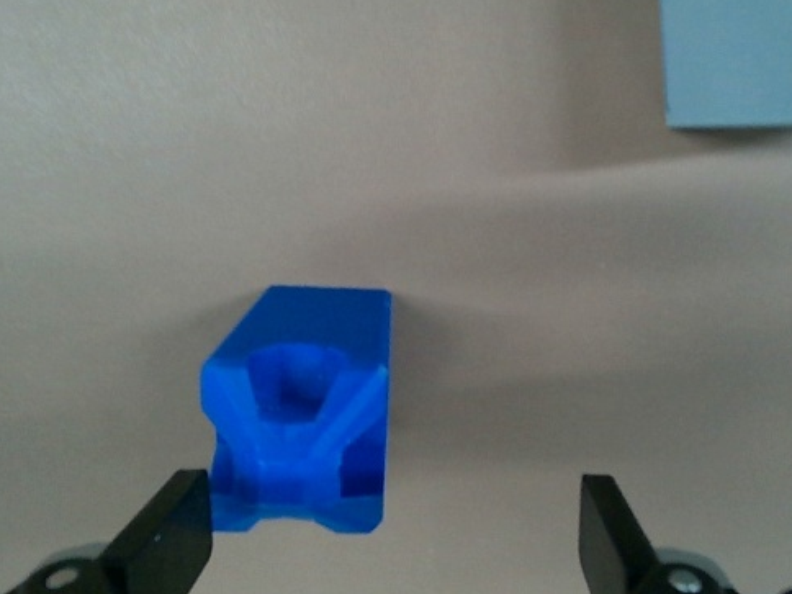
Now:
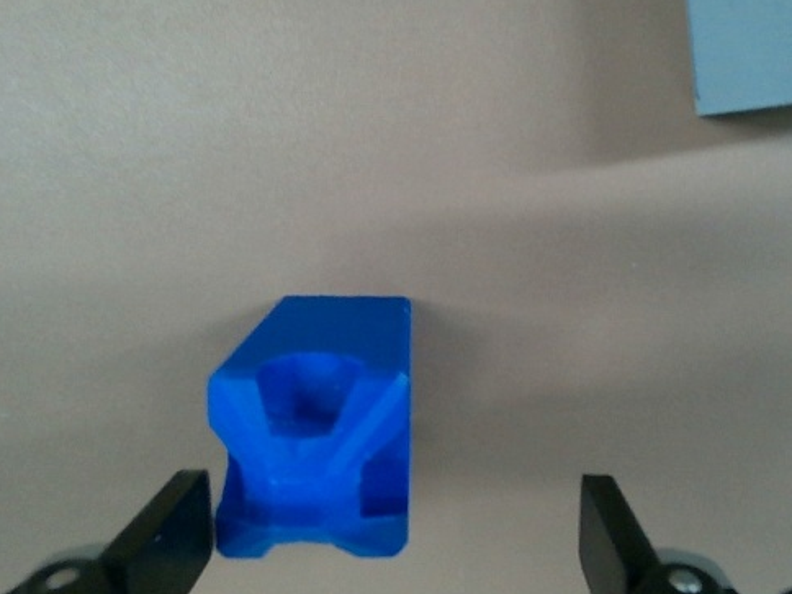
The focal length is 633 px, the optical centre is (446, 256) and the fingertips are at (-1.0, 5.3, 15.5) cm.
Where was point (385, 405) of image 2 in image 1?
[366, 394]
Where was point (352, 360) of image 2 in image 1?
[335, 352]
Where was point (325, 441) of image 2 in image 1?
[309, 426]
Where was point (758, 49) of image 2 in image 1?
[723, 72]
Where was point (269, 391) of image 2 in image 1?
[258, 380]
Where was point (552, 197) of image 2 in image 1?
[528, 198]
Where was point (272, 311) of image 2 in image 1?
[259, 301]
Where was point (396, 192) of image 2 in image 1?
[381, 189]
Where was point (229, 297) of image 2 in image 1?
[218, 285]
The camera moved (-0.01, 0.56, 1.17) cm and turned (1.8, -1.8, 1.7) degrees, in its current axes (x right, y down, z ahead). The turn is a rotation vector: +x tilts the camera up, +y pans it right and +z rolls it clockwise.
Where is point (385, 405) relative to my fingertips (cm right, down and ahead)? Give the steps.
In image 1: (366, 394)
Lens distortion: small
Without the rotation = (366, 394) rotated by (-1.8, 1.8, -1.7) degrees = (390, 417)
Shift in y = 417 - 405 = 12 px
Pixels from centre = 417 - 256 = 161 px
Depth = (focal length * move down - pixels from centre * move ahead) / shift = (633 * 0.56 - 161 * 1.17) / 12 = (354.48 - 188.37) / 12 = 166.11 / 12 = 13.8 cm
Right of the camera = (x - centre x) * depth / focal length = (385 - 446) * 13.8 / 633 = -1.3 cm
Down from the camera = (y - centre y) * depth / focal length = (405 - 256) * 13.8 / 633 = 3.2 cm
From the fingertips = (right, down, depth) - fingertips = (-1.3, 3.2, 13.8) - (-1.0, 5.3, 15.5) = (-0.3, -2.1, -1.7) cm
Between the fingers? no
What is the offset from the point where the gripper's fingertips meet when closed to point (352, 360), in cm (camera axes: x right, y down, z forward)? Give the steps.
In image 1: (335, 352)
Lens distortion: small
Without the rotation = (335, 352) rotated by (-1.8, 1.8, -1.7) degrees = (358, 375)
Shift in y = 375 - 360 = 15 px
Pixels from centre = 375 - 256 = 119 px
Depth = (focal length * move down - pixels from centre * move ahead) / shift = (633 * 0.56 - 119 * 1.17) / 15 = (354.48 - 139.23) / 15 = 215.25 / 15 = 14.3 cm
Right of the camera = (x - centre x) * depth / focal length = (352 - 446) * 14.3 / 633 = -2.1 cm
Down from the camera = (y - centre y) * depth / focal length = (360 - 256) * 14.3 / 633 = 2.3 cm
From the fingertips = (right, down, depth) - fingertips = (-2.1, 2.3, 14.3) - (-1.0, 5.3, 15.5) = (-1.1, -3.0, -1.2) cm
Between the fingers? no
